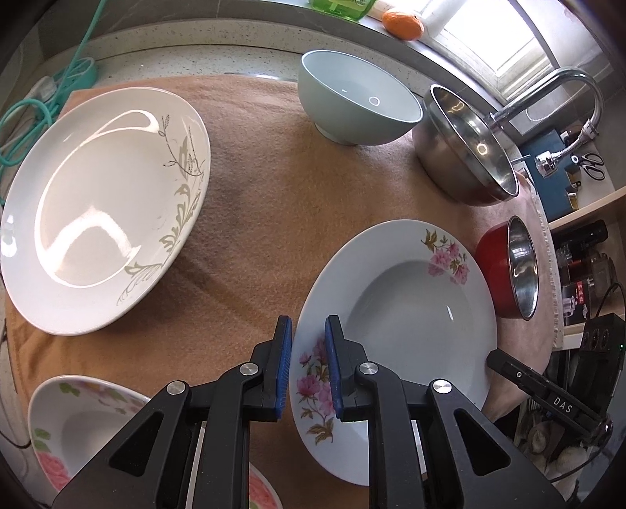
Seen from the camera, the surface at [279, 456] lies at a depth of 12 cm.
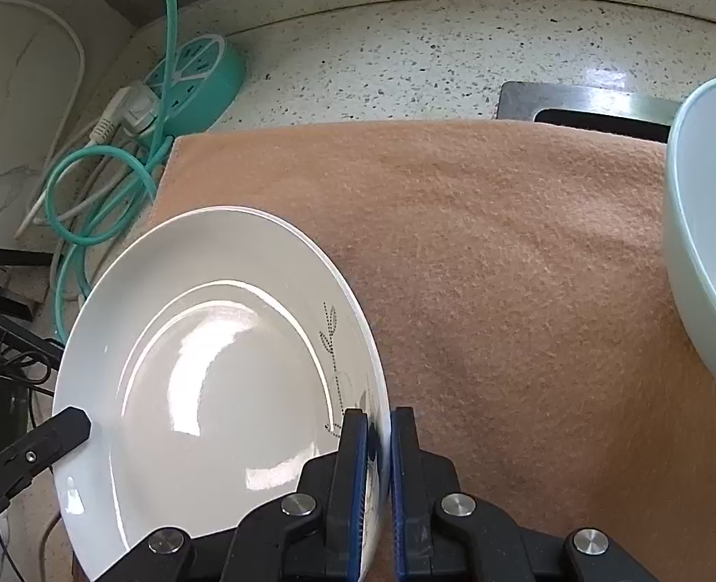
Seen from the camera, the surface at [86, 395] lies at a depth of 18 cm.
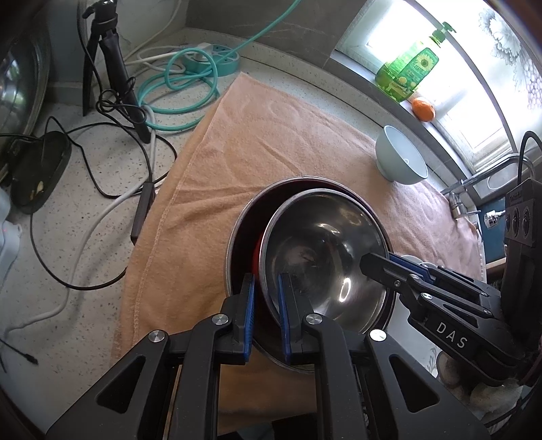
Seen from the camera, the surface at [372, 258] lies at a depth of 14 cm.
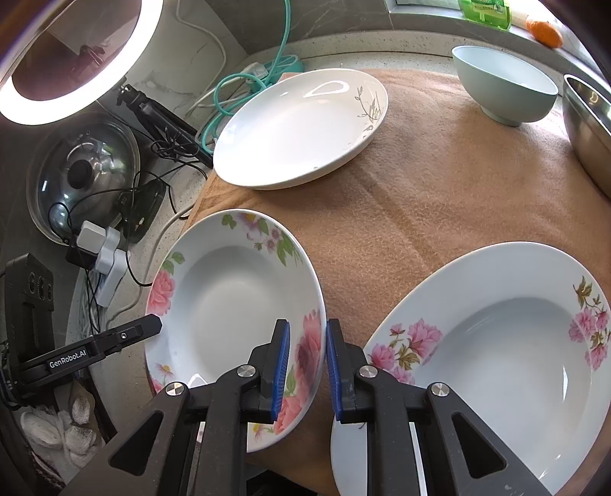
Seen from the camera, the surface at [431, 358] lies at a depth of 10 cm.
